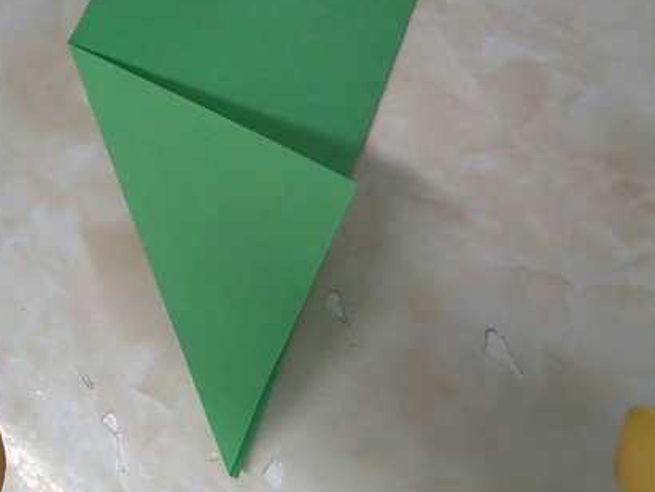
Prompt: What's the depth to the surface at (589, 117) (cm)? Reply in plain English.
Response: The picture puts the surface at (589, 117) at a depth of 21.1 cm.

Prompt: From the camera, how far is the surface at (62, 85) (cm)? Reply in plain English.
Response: The estimated depth of the surface at (62, 85) from the camera is 23.5 cm.

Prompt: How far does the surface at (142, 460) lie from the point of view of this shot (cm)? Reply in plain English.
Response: In this image, the depth of the surface at (142, 460) is roughly 19.8 cm.

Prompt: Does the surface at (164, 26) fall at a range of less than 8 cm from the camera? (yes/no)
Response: No

